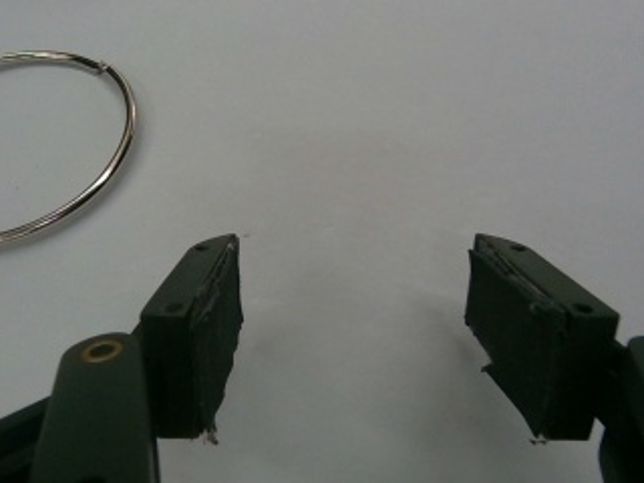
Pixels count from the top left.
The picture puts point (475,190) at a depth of 0.14 m.
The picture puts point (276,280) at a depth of 0.12 m.
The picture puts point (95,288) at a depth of 0.12 m.
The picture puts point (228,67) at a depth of 0.17 m.
